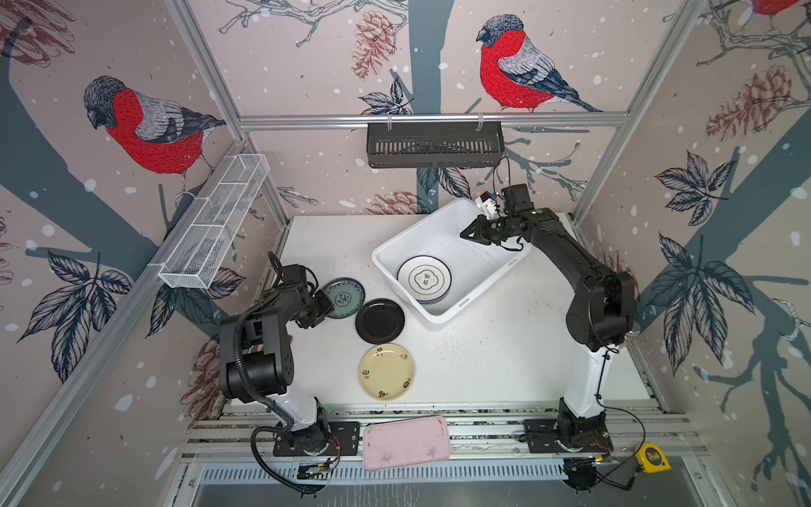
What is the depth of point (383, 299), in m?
0.988
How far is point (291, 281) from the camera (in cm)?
77.6
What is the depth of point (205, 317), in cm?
83.0
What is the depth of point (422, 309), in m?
0.820
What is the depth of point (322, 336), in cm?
92.7
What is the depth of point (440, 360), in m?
0.873
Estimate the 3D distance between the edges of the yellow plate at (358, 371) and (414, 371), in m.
0.155
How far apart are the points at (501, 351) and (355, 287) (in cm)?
49.8
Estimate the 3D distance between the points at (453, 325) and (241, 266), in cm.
70.9
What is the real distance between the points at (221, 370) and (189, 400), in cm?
45.3
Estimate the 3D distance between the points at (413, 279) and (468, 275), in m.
0.193
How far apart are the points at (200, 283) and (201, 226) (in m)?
0.179
